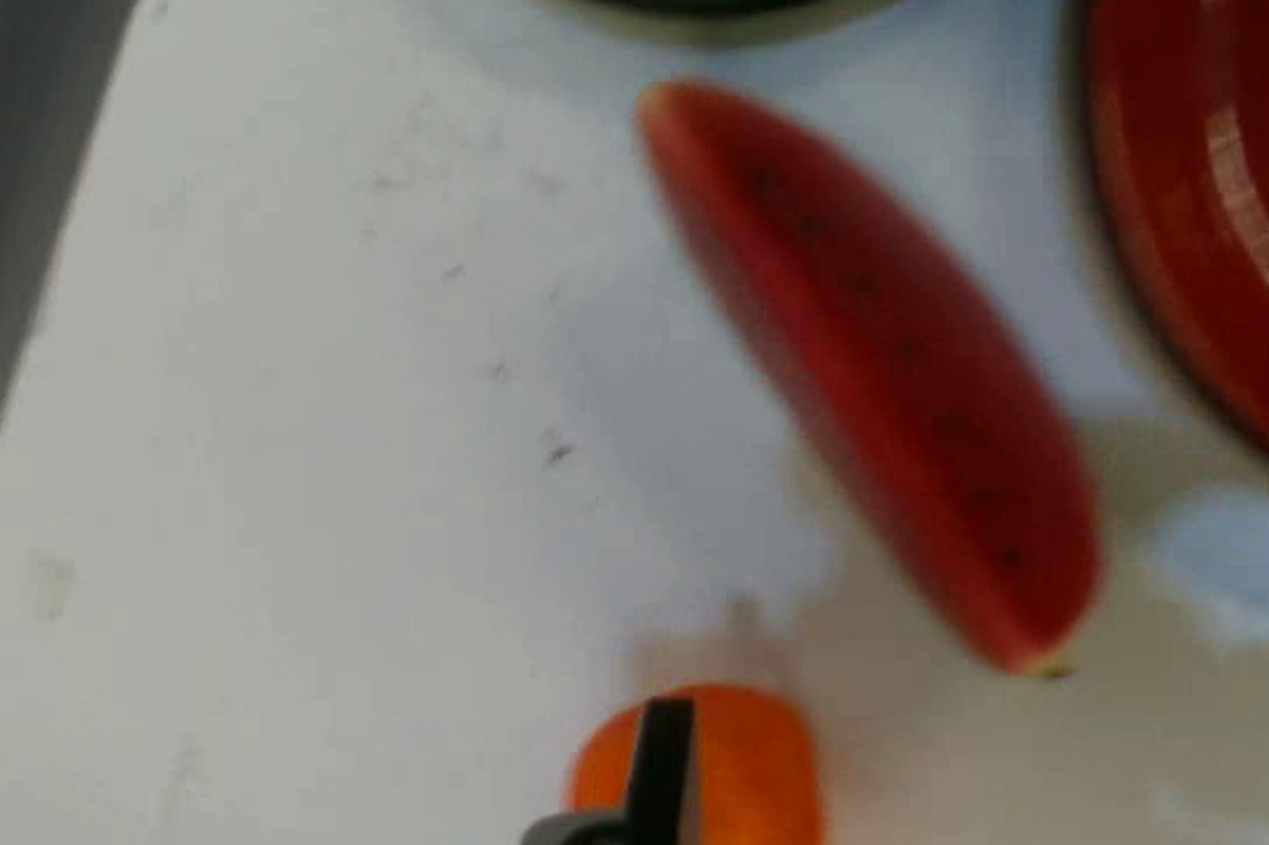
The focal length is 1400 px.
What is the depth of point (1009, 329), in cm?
35.2
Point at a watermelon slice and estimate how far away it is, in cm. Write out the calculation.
Position in the image: (892, 357)
Edge pixels: (712, 87), (1072, 628)
Size in pixels = sqrt((1072 - 712)**2 + (628 - 87)**2) = 650 px
Physical size ~ 14.3 cm
Depth = focal length * physical size / size in pixels = 1400 * 14.3 / 650 = 30.8 cm
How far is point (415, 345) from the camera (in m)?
0.411
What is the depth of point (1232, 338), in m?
0.319
